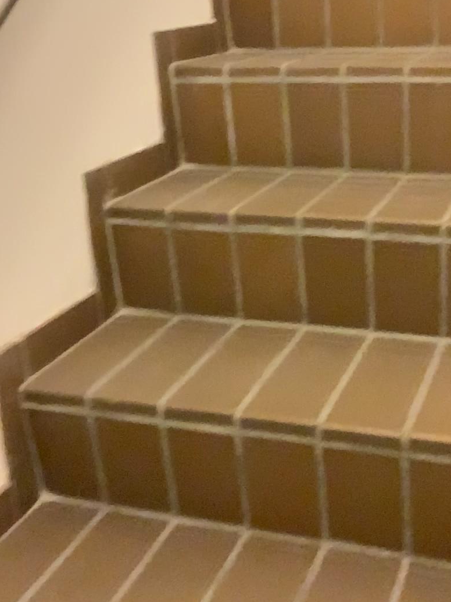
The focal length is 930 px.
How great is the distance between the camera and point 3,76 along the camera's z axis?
120cm

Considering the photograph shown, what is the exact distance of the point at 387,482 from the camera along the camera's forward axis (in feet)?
3.75

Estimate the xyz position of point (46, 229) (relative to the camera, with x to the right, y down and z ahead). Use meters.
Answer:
(-0.25, -0.10, 1.33)

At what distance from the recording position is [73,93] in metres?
1.36

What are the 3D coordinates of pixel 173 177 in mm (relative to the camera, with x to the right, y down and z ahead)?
(-88, -209, 1579)

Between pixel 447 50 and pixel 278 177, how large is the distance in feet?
1.20

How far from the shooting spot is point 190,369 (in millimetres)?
1294

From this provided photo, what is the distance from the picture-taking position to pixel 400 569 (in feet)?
3.73

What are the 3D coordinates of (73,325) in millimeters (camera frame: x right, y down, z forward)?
(-226, 36, 1406)

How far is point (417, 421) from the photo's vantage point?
1.12 m

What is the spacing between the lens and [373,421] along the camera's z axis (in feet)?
3.72

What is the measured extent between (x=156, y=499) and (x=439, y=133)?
74 cm

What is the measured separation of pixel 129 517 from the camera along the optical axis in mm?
1291

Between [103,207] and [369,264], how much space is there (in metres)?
0.41

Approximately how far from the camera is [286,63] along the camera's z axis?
1613 millimetres

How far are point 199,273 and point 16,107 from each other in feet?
1.29
